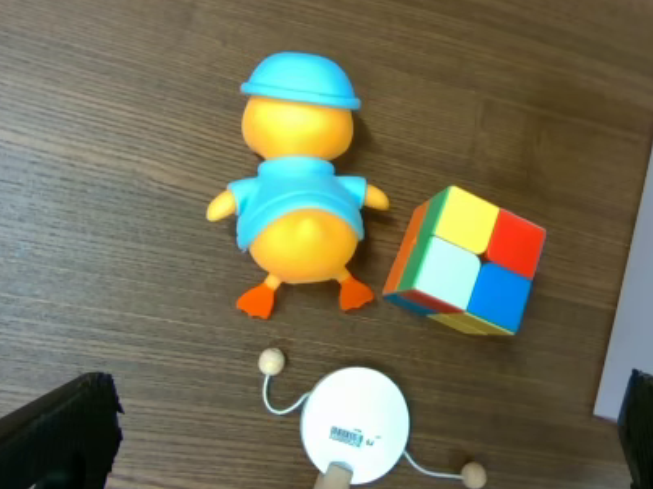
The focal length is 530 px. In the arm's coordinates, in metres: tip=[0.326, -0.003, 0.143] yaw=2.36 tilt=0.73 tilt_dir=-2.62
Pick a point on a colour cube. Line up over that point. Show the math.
Colour cube: at (462, 271)
Where the gripper would land: (289, 362)
Error right in the picture: about 0.067 m
Error up in the picture: about 0.039 m
Picture right, in the arm's axes = (cos(yaw), sin(yaw)) = (cos(2.36), sin(2.36)) = (-0.710, 0.704)
Picture up, in the arm's axes = (-sin(yaw), cos(yaw)) = (-0.704, -0.710)
Move = error right * picture right + error up * picture up = 0.067 * (-0.710, 0.704) + 0.039 * (-0.704, -0.710) = (-0.075, 0.019) m
Target = tip + move = (0.326, -0.003) + (-0.075, 0.019) = (0.251, 0.016) m
Length of the move = sqrt((-0.075)^2 + 0.019^2) = 0.077 m
Already lined up (within 0.02 m)? 0.077 >= 0.02, so no
